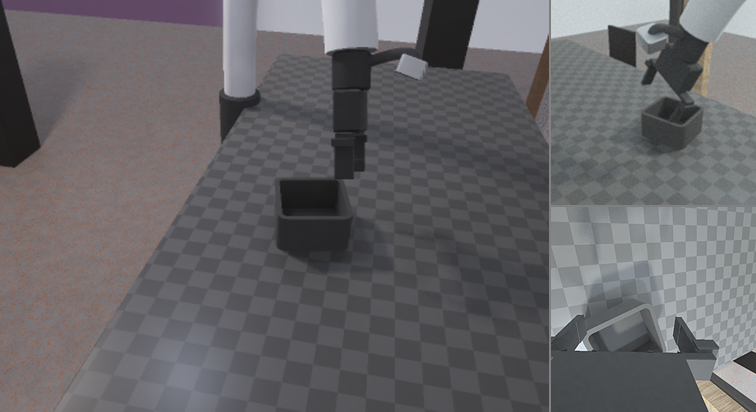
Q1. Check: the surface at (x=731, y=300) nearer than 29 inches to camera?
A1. yes

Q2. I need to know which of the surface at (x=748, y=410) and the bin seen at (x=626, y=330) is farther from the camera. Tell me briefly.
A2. It would be the surface at (x=748, y=410).

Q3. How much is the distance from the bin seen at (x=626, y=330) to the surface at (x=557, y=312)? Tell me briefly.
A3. About 4.4 inches, straight-line.

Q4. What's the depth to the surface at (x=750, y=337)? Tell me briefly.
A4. Maybe 17.6 inches.

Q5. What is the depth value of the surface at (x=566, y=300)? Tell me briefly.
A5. Somewhere near 6.9 inches.

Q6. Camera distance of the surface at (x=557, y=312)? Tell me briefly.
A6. It's 6.8 inches away.

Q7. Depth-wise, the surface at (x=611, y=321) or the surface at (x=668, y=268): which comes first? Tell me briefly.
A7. Looks like the surface at (x=611, y=321).

